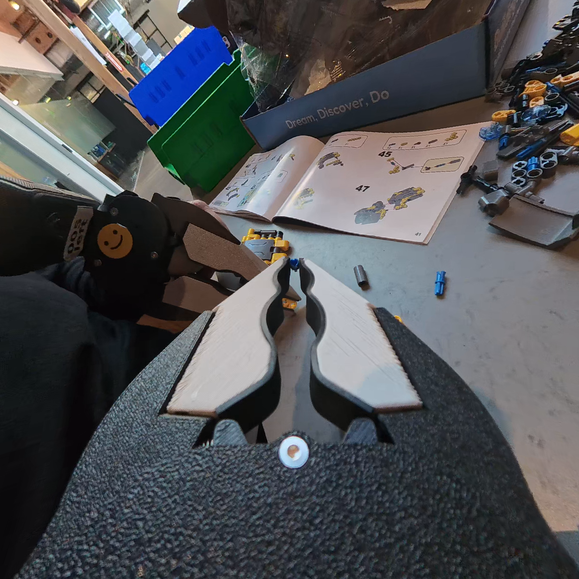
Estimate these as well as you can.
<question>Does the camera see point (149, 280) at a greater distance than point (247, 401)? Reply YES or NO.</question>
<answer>YES</answer>
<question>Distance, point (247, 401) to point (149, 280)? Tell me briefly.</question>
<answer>The distance is about 165 mm.</answer>
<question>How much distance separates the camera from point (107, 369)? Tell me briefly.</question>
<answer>I'd say 230 mm.</answer>
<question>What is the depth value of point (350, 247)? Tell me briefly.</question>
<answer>It's 219 mm away.</answer>
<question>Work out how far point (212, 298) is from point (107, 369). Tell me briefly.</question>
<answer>121 mm or so.</answer>
